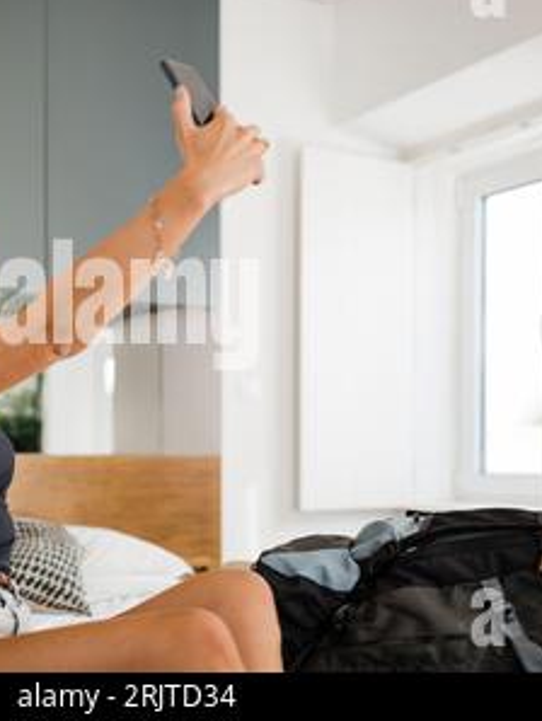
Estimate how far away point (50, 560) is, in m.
2.41
